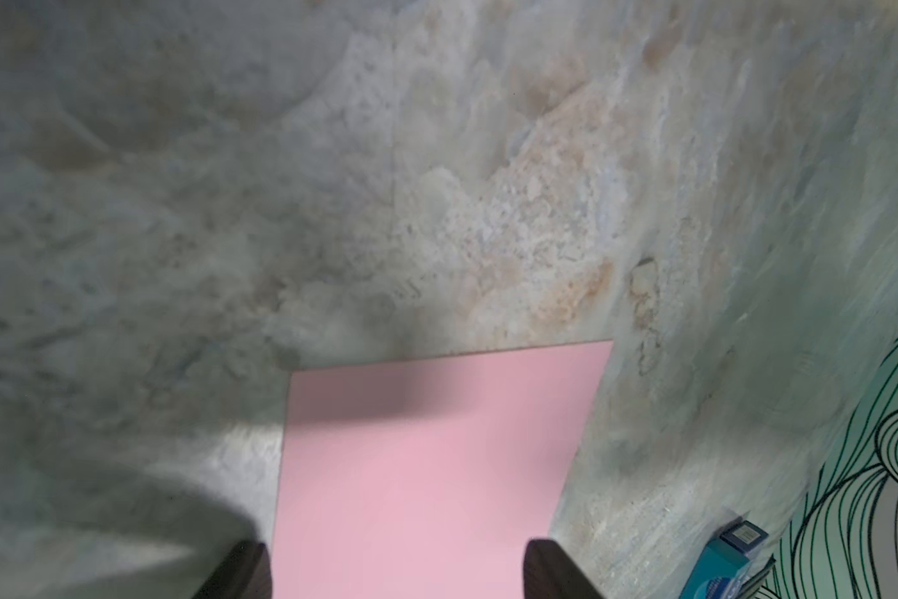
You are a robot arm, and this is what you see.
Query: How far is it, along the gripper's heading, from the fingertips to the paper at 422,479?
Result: The paper at 422,479 is 28 millimetres ahead.
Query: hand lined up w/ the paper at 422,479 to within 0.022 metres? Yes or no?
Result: yes
